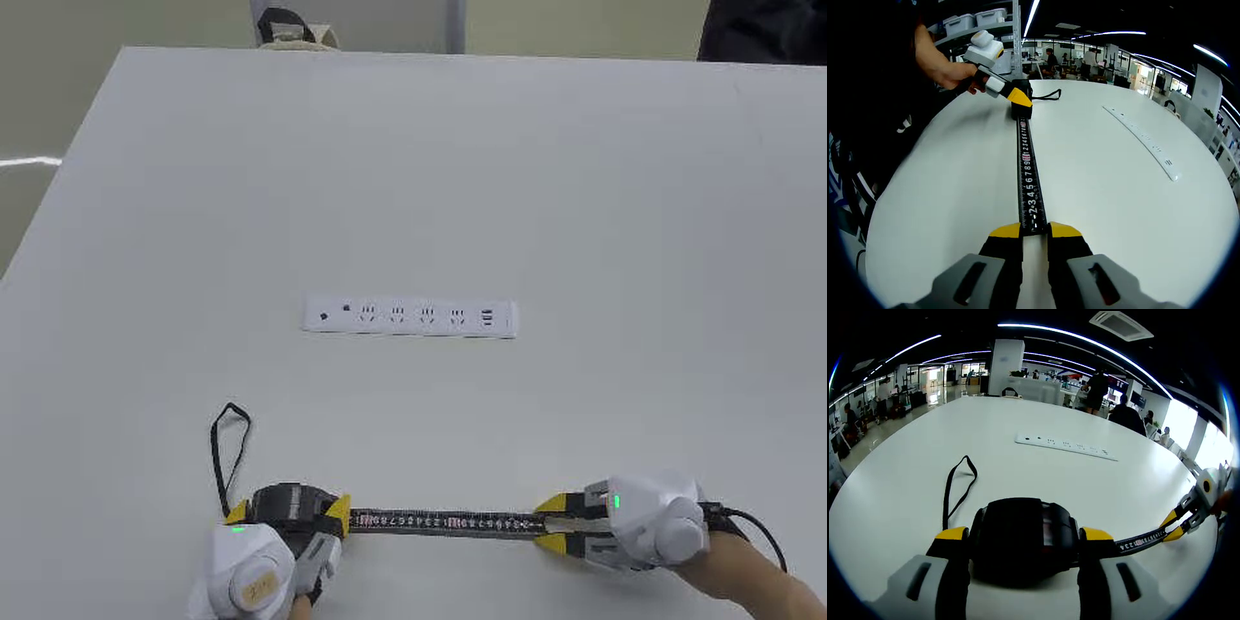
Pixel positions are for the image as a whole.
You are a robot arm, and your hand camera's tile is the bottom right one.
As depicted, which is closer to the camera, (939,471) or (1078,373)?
(939,471)

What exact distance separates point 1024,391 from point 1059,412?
1.181 ft

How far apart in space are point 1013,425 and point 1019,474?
0.22 meters

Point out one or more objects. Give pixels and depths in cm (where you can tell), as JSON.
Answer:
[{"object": "black tape measure case", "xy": [1023, 537], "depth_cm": 6.5}, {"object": "black blade", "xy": [1143, 541]}, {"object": "white power strip", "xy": [1066, 446], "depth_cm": 33.8}]

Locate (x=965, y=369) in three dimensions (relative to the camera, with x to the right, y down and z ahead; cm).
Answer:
(-274.2, -414.6, 417.5)

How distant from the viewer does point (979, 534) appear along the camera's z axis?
0.08 m

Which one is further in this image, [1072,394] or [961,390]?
[961,390]

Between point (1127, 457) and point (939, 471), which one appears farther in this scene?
point (1127, 457)

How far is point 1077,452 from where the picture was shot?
32.3cm

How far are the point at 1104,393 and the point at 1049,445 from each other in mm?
2710

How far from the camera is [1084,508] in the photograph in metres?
0.19

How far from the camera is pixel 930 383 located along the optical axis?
354.4cm

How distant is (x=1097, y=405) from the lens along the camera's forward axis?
2311 millimetres

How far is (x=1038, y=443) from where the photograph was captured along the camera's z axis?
32.4 centimetres

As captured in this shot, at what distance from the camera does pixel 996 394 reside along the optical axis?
174.71 inches

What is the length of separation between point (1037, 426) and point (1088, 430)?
226 millimetres

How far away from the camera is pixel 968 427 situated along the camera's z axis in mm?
345

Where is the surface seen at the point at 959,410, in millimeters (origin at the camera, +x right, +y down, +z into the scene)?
(-297, -239, 477)
